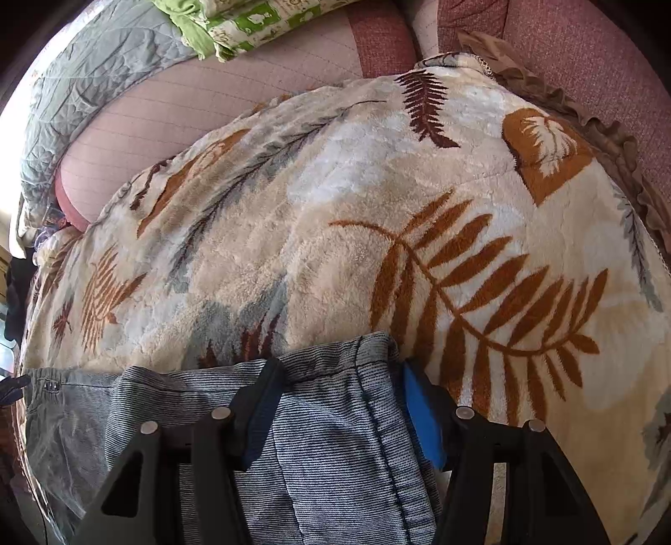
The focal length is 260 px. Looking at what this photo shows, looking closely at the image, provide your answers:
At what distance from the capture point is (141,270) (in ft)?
0.630

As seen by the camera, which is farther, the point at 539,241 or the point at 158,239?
the point at 158,239

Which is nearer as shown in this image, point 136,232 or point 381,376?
point 381,376

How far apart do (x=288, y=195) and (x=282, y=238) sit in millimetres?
41

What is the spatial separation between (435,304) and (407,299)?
0.59 inches

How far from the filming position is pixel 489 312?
11.8 cm

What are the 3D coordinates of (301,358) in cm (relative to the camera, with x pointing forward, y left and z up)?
(11.8, 1.8, -2.9)

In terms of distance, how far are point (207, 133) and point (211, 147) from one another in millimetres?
81

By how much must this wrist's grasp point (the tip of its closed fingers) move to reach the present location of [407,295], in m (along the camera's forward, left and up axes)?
(0.001, -0.033, 0.037)

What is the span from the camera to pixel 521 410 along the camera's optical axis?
94 millimetres

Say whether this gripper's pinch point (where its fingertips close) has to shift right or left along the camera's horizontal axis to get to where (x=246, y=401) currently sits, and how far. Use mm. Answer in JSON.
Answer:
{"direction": "left", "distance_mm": 34}

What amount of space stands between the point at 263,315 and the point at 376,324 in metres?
0.063

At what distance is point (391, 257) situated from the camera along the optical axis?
138 millimetres

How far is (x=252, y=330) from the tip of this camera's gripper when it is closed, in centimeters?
5.5

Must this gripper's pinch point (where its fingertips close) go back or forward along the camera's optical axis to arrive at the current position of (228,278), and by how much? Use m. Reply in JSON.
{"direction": "forward", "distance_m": 0.030}

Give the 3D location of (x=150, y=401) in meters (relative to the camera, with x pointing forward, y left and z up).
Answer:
(0.112, 0.112, -0.062)

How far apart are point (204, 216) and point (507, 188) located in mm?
244

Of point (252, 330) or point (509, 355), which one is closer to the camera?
point (509, 355)

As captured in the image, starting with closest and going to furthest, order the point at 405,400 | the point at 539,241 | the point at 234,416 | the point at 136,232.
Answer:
1. the point at 234,416
2. the point at 405,400
3. the point at 539,241
4. the point at 136,232

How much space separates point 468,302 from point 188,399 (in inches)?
6.55

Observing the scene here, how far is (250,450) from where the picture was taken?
0.064m

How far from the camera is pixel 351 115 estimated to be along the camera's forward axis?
0.207 metres

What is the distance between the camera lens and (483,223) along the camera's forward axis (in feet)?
0.449

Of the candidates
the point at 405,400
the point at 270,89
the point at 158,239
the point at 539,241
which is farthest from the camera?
the point at 270,89

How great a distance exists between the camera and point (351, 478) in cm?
9.4

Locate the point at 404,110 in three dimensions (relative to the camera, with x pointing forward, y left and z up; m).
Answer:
(0.204, -0.064, 0.187)

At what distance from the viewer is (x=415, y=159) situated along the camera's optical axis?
0.166 meters
